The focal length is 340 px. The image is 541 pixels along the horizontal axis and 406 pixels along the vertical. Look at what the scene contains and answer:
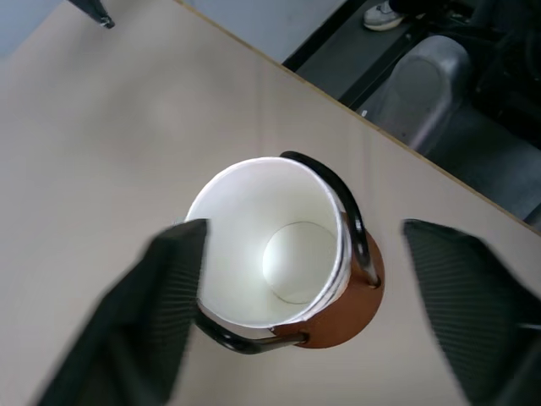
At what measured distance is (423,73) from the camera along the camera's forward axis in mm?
415

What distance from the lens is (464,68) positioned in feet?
1.284

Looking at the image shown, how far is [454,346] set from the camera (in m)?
0.078

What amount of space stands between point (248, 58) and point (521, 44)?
0.263m

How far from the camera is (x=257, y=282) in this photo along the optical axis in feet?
0.761

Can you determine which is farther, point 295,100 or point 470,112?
point 470,112

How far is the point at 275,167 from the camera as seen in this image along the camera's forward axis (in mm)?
167

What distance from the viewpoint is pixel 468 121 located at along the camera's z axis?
0.414 metres

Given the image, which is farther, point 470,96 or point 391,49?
point 391,49

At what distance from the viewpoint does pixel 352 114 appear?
0.935 ft

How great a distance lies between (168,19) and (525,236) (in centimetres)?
42.0

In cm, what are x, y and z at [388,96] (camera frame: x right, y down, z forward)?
(15.9, -14.6, 44.6)

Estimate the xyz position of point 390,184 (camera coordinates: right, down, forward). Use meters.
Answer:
(0.094, -0.015, 0.259)

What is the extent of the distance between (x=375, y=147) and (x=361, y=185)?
1.35 inches

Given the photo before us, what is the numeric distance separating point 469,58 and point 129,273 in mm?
454

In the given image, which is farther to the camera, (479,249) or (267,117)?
(267,117)

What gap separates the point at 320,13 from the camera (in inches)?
36.19

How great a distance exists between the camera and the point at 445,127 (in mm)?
436

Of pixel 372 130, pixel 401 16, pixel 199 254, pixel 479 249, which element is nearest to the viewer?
pixel 479 249

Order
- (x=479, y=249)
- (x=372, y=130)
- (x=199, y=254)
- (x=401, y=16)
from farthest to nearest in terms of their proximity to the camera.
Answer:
(x=401, y=16) > (x=372, y=130) > (x=199, y=254) > (x=479, y=249)

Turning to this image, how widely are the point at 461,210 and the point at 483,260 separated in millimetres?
191

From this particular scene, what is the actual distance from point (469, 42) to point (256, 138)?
28.7 cm

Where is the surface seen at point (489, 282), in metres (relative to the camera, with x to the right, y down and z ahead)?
(0.045, 0.016, 0.068)
